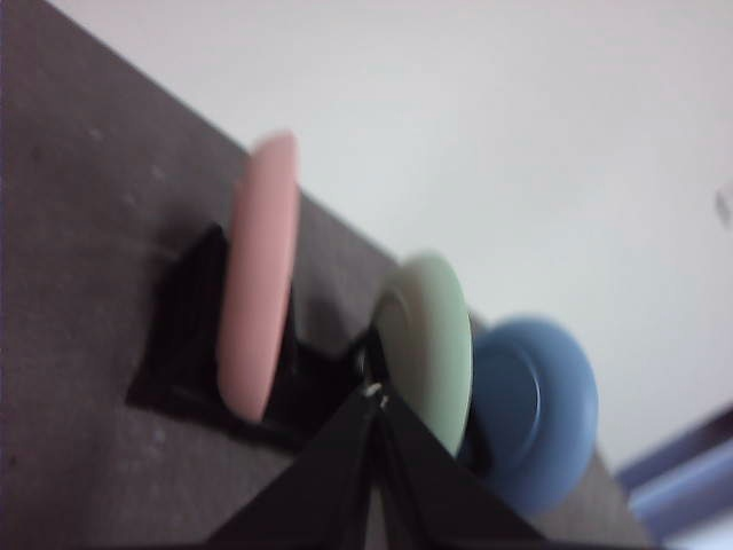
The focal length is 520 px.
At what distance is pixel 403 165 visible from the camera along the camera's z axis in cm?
79.6

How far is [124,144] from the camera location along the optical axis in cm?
50.7

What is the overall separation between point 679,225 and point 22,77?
1000mm

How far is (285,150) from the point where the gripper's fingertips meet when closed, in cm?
20.7

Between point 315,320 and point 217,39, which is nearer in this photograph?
point 315,320

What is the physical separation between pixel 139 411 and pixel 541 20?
66.7 cm

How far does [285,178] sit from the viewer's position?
28.0 cm

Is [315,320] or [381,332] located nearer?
[381,332]

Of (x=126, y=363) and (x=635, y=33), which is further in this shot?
(x=635, y=33)

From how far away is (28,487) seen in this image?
0.258 metres

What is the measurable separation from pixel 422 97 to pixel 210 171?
0.315 m

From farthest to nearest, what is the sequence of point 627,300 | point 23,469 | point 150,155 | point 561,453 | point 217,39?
point 627,300 > point 217,39 > point 150,155 > point 561,453 > point 23,469

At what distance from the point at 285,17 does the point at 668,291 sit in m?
0.900

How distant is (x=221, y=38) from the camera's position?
64.2cm

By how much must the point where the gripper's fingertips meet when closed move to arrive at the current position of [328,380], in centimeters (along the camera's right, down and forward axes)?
(-4.6, 7.0, 37.1)

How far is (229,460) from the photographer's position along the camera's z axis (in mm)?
361

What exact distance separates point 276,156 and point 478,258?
27.45 inches

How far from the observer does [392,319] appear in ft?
1.444

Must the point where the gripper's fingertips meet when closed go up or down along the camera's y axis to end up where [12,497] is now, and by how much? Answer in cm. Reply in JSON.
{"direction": "down", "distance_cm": 7.7}

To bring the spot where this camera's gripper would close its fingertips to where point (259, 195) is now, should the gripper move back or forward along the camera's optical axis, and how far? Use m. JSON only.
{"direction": "forward", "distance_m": 0.155}

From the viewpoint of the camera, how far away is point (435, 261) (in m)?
0.404

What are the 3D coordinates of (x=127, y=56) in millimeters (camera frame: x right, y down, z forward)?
(-301, -267, 636)

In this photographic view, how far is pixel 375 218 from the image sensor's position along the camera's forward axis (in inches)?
33.66

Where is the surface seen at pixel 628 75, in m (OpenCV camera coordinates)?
(0.366, -0.291, 0.755)

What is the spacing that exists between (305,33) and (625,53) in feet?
1.471

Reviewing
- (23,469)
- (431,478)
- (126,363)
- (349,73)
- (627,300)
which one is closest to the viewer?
(431,478)

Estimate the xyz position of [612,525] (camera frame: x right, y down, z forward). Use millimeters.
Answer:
(383, 404, 845)
